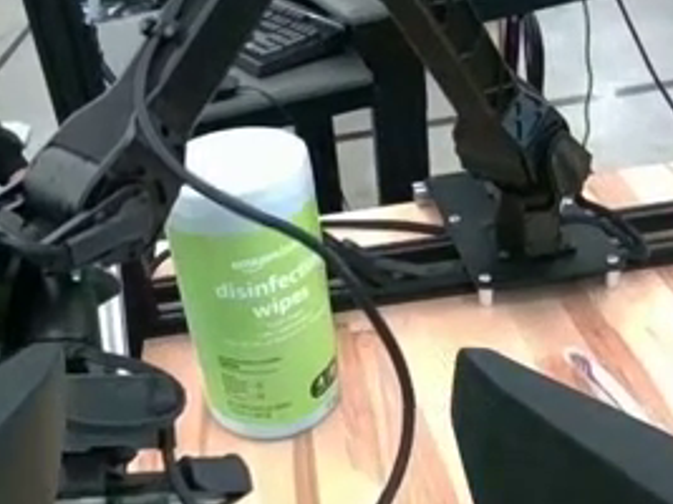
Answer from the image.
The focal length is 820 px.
Is pixel 281,404 less than 10 inches out from the lens? -> No
Looking at this photo, what's the depth of pixel 356,374? Use inches. Tell me briefly. -> It's roughly 27.0 inches from the lens.
Does pixel 636,21 lie beyond 70 inches of the camera? -> Yes
Pixel 417,349 — depth? Use inches. Tell me briefly. -> About 27.8 inches.
What is the true 3D distance from pixel 265,36 to pixel 623,129? Use inches. Tell me briefly. -> Straight line: 80.8 inches.
Is the camera more than 90 inches away from pixel 265,36? -> No
How far is pixel 281,404 located from pixel 417,349? Use inches. Tell me briefly. -> Straight line: 5.8 inches.
